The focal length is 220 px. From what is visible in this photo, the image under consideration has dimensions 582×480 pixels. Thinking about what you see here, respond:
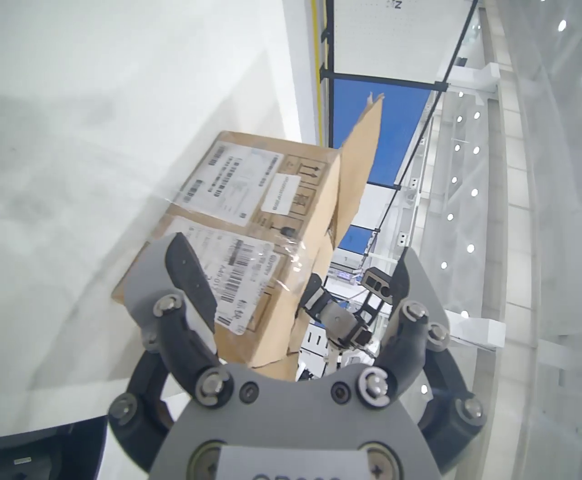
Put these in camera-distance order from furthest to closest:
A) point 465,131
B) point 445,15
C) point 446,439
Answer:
point 465,131, point 445,15, point 446,439

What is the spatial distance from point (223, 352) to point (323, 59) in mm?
2656

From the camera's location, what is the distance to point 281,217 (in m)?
0.218

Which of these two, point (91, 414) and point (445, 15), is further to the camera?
point (445, 15)

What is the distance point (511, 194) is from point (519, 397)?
4.898 m

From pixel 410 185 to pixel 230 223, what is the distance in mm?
7606

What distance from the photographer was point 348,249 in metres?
5.465

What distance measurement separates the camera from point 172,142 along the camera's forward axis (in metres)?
0.222

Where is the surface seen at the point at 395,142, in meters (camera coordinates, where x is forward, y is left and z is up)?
(2.487, -1.137, 1.131)

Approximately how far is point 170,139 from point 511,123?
332.90 inches

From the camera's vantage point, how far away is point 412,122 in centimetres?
221.1

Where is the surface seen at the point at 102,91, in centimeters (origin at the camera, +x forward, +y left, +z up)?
(15.2, 14.8, 11.3)

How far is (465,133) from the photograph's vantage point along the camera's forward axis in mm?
6330

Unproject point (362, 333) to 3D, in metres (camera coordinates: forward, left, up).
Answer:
(0.330, -0.100, -0.143)

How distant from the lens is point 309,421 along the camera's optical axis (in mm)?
55

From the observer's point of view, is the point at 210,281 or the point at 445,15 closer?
the point at 210,281

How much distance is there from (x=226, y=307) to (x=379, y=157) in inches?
118.02

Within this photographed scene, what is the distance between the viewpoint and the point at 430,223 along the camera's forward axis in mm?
6717

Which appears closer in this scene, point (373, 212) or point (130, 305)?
point (130, 305)

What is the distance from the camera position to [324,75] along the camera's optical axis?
6.989ft

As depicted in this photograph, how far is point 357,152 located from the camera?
29.8cm

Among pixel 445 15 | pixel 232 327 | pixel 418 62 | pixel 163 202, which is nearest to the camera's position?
pixel 232 327

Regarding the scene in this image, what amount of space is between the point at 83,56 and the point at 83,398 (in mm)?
304
